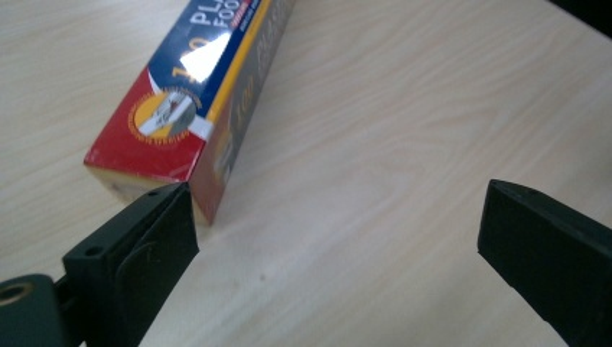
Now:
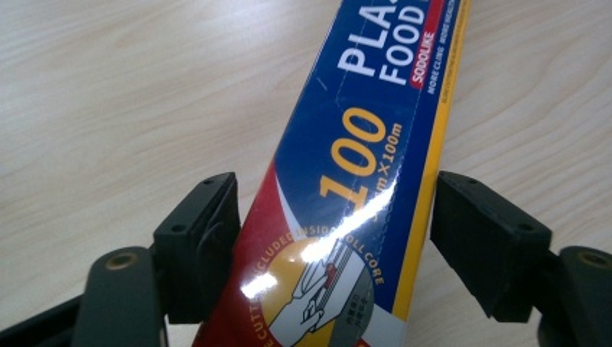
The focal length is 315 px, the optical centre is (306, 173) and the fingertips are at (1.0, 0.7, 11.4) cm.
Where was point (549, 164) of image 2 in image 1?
[355, 89]
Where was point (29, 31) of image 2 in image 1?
out of view
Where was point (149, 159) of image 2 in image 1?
[81, 102]
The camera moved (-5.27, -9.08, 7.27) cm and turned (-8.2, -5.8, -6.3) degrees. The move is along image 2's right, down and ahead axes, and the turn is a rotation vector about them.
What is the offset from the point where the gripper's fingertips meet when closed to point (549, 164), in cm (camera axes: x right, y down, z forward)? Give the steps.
Same point in image 1: (355, 89)
Lens distortion: small
Corrected for the turn = (355, 89) rotated by (8.2, 5.8, 6.3) degrees = (404, 44)
Shift in x = 404 - 549 = -145 px
Pixels from centre = 404 - 306 = 98 px
Depth = (focal length * move right - pixels from centre * move ahead) / shift = (315 * (-5.27) - 98 * 7.27) / (-145) = (-1660.05 - 712.46) / (-145) = -2372.51 / (-145) = 16.4 cm
Right of the camera = (x - centre x) * depth / focal length = (549 - 306) * 16.4 / 315 = 12.7 cm
Down from the camera = (y - centre y) * depth / focal length = (164 - 173) * 16.4 / 315 = -0.5 cm
From the fingertips = (right, down, depth) - fingertips = (12.7, -0.5, 16.4) - (1.0, 0.7, 11.4) = (11.7, -1.2, 5.0) cm
If I closed now, would that point be between the fingertips? no
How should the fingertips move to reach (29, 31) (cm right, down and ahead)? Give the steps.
Same point in image 1: out of view, so can't triangulate
Depth: about 17.6 cm
Right of the camera = (x - centre x) * depth / focal length = (29 - 306) * 17.6 / 315 = -15.5 cm
Down from the camera = (y - centre y) * depth / focal length = (31 - 173) * 17.6 / 315 = -7.9 cm
From the fingertips = (right, down, depth) - fingertips = (-15.5, -7.9, 17.6) - (1.0, 0.7, 11.4) = (-16.5, -8.6, 6.2) cm
If I closed now, would that point be between the fingertips? no
